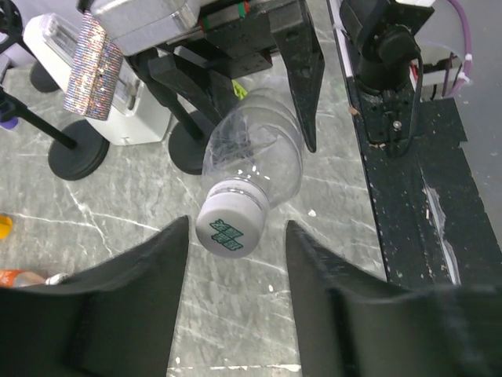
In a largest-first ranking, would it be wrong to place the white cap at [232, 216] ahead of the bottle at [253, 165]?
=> yes
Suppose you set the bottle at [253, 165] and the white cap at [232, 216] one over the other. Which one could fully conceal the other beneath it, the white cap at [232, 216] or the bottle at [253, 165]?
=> the bottle
